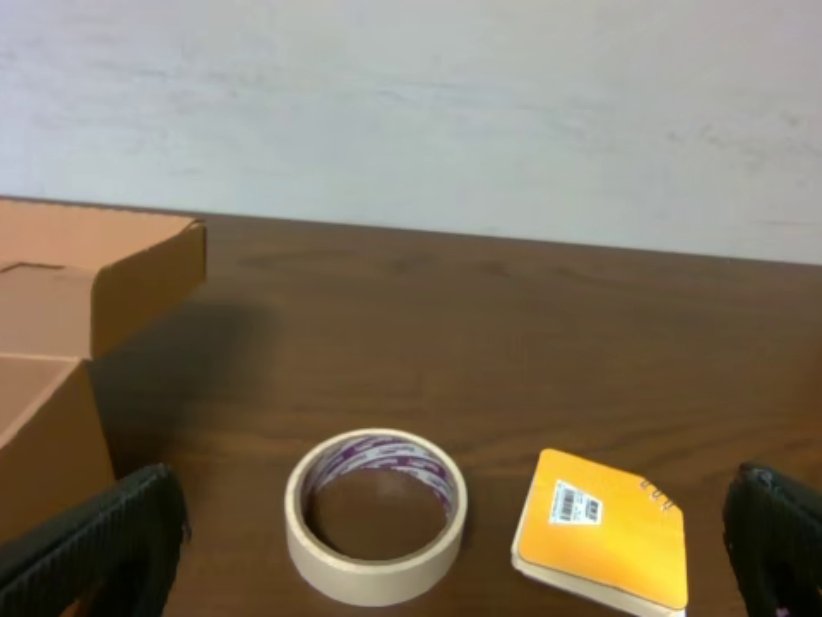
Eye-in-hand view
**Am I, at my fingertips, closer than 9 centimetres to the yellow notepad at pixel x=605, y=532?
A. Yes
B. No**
B

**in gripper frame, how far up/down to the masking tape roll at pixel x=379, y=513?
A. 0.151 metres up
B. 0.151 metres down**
B

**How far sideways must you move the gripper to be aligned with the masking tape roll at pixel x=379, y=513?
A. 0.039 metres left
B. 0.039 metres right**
A

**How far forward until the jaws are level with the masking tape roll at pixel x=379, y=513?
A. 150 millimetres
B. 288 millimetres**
A

